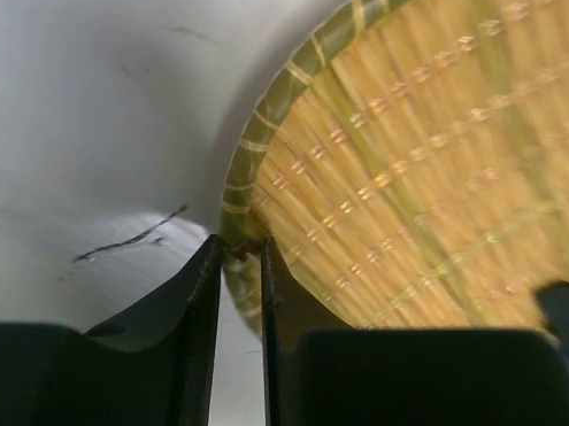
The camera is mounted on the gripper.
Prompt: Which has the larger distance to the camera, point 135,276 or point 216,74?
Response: Point 135,276.

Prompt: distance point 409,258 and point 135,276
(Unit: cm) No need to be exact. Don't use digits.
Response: Ten centimetres.

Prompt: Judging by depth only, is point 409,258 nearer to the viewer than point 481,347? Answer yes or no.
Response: No.

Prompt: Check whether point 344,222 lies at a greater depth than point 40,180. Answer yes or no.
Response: Yes.

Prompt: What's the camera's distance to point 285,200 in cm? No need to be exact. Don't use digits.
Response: Fourteen centimetres.

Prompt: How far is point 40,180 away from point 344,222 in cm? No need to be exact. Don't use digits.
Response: Nine centimetres.

